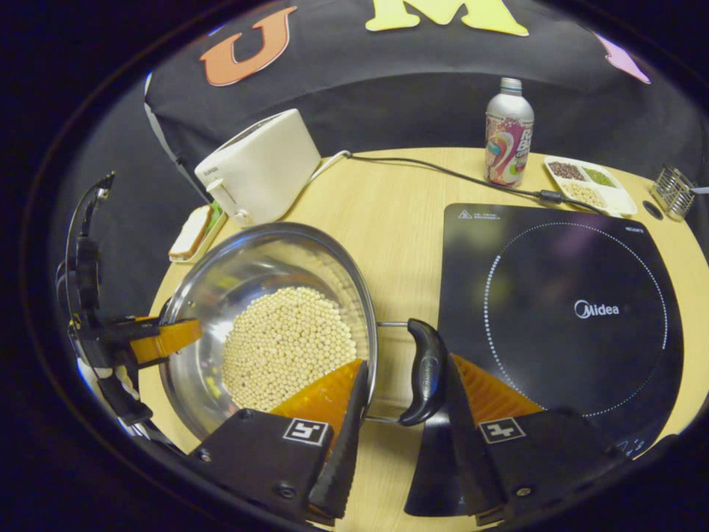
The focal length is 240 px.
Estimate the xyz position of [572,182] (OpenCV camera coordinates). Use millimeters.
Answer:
(338, -162, 241)

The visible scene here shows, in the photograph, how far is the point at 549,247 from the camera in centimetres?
17.0

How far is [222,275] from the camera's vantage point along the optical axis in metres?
0.25

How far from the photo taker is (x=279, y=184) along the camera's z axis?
358 mm

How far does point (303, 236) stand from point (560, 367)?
0.810ft

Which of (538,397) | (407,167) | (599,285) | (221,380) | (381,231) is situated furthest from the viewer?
(407,167)

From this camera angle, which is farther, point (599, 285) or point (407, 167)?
point (407, 167)

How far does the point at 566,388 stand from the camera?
0.10m

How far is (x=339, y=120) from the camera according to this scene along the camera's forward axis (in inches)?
19.62

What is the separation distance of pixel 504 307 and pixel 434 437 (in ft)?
0.42

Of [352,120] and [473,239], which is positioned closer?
[473,239]

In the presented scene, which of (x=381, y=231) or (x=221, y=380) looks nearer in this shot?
(x=221, y=380)

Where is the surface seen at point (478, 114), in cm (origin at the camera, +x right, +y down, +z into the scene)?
(25.5, -40.1, 38.6)

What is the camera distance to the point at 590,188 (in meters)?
0.22

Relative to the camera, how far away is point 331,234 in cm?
33.6

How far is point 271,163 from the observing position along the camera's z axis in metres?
0.33

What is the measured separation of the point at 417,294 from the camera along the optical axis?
0.24 m

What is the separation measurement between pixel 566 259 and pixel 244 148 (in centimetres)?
41.7

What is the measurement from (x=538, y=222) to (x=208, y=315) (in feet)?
1.30

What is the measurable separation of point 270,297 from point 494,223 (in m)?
0.26

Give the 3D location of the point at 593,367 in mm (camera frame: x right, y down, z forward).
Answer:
(173, 89, 93)

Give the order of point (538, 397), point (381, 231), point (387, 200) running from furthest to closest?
point (387, 200) > point (381, 231) > point (538, 397)
